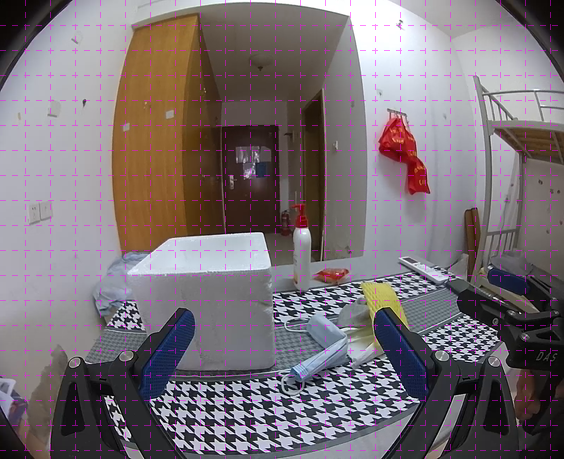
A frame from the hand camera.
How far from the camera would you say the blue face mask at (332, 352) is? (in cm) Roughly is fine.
25 cm

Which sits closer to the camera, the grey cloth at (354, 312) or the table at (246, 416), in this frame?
the table

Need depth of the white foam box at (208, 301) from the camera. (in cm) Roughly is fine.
23 cm

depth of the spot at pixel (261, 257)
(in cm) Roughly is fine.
26 cm

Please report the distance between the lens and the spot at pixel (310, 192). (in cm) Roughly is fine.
286 cm

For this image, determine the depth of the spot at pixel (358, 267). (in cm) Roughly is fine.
61 cm

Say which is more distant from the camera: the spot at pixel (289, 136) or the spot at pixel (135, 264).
the spot at pixel (289, 136)

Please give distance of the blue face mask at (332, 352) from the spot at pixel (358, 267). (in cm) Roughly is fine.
40 cm

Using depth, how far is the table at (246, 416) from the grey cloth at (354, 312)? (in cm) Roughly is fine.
26 cm

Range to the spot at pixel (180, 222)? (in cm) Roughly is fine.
135 cm

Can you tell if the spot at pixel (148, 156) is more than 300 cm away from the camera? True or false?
false

